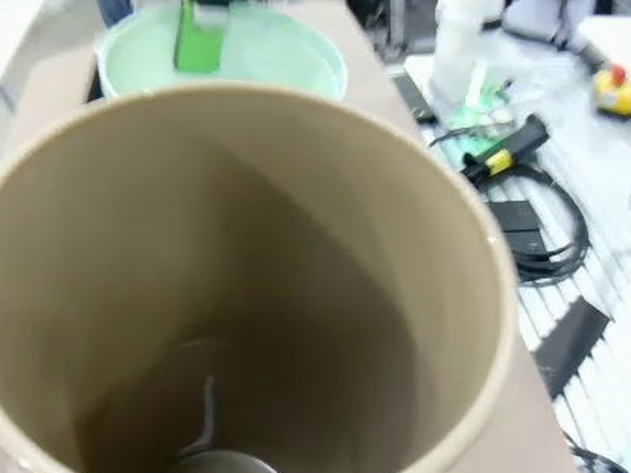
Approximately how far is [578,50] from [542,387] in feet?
3.144

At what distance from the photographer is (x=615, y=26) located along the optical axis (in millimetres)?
1092

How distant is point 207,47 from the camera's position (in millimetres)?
277

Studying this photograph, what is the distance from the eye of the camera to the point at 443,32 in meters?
0.906

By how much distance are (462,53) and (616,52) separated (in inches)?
16.12

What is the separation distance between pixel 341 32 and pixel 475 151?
0.981 feet

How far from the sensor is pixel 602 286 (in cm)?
69.4

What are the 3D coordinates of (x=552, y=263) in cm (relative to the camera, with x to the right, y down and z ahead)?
(32.5, 3.2, 70.8)

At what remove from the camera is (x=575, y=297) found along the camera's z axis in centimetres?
68.2

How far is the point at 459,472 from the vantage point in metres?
0.405

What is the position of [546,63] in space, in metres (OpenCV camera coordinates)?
(0.505, -0.382, 1.095)

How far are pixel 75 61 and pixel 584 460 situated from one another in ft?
3.345

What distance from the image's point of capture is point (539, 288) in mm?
700

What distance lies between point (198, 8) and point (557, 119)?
34.52 inches

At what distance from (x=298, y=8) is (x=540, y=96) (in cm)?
48.1

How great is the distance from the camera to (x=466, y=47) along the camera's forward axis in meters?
0.883

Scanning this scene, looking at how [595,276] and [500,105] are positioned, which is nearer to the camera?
[595,276]

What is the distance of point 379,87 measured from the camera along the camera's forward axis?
2.548ft

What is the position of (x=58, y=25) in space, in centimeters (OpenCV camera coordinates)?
(-167.0, -145.2, 322.7)
